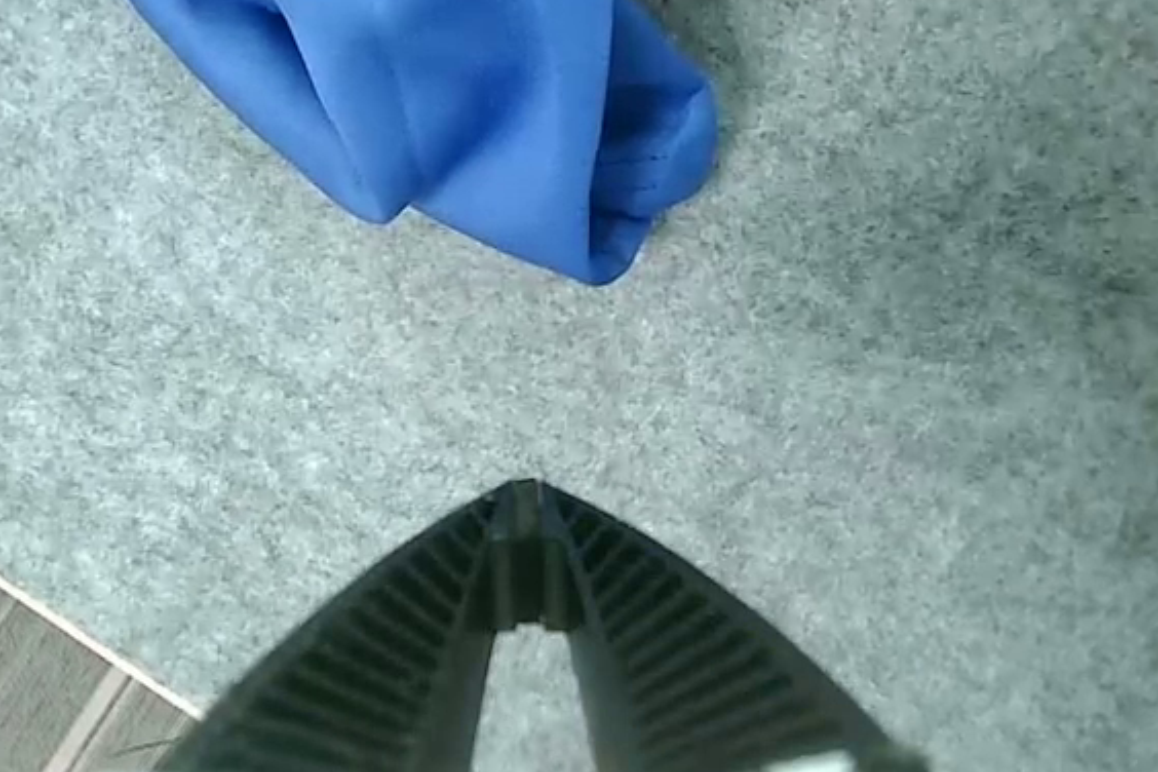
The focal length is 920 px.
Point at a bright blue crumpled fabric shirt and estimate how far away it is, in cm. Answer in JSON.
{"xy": [434, 40], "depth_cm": 16.9}
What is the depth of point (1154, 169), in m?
0.220
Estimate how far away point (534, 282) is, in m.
0.238
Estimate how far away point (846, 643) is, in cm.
24.7
